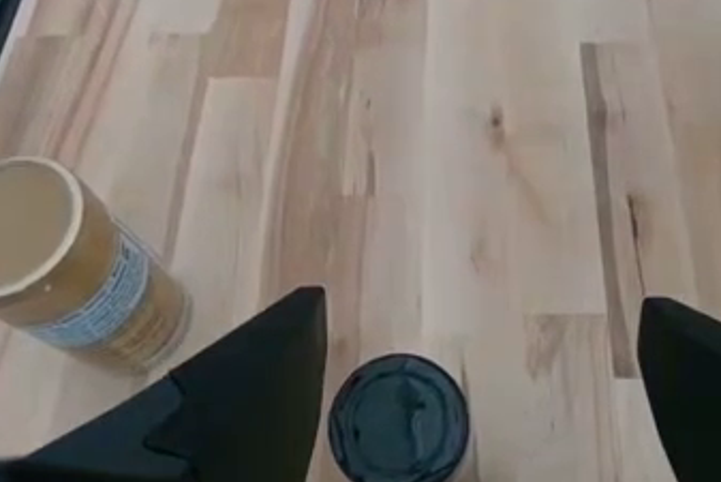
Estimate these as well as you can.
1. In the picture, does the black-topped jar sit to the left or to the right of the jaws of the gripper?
Left.
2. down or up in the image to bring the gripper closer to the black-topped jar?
Down.
